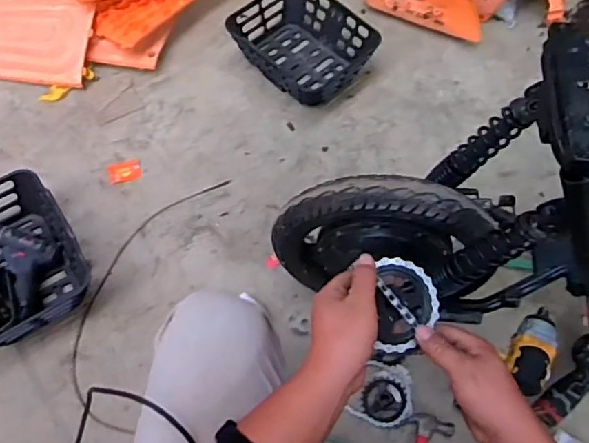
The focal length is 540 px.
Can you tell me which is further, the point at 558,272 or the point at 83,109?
the point at 83,109

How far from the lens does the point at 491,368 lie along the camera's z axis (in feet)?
1.634

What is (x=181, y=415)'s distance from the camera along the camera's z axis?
506 mm

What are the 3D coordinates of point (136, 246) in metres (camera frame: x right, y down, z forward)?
(-0.335, 0.054, 1.149)

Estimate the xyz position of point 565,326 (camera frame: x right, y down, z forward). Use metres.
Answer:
(0.561, 0.216, 1.107)

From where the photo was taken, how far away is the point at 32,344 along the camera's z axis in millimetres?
1031

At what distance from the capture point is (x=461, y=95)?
1.389 meters

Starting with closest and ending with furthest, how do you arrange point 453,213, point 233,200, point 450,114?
point 453,213, point 233,200, point 450,114

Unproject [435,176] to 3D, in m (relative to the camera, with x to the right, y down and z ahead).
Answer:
(0.233, -0.074, 0.889)

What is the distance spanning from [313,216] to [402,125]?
602mm

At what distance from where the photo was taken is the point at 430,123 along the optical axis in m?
1.322

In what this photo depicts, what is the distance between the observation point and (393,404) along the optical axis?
3.276ft

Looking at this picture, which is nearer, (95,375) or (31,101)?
(95,375)

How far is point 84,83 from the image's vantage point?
1321 millimetres

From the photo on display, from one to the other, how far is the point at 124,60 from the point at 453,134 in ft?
2.759

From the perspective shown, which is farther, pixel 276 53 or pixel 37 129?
pixel 276 53

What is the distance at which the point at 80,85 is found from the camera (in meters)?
1.315

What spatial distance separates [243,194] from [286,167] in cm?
12.5

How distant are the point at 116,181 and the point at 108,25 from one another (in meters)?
0.420

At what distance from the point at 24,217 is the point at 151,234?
0.867ft

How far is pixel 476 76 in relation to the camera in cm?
142.9

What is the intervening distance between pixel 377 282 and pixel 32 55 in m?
1.177

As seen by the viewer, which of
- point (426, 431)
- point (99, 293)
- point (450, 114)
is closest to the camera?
point (426, 431)
